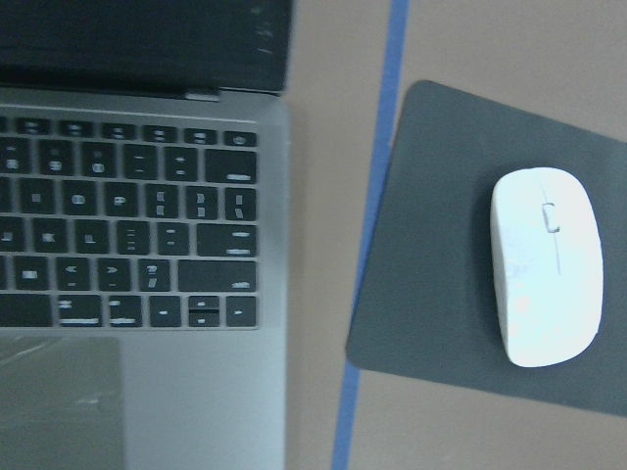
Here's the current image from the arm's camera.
pixel (495, 84) camera depth ... 25.1 cm
pixel (510, 397) vs pixel (362, 60) closest ... pixel (362, 60)
sensor-to-pixel (169, 378) distance ... 24.0 cm
viewer distance to pixel (258, 303) ... 24.1 cm
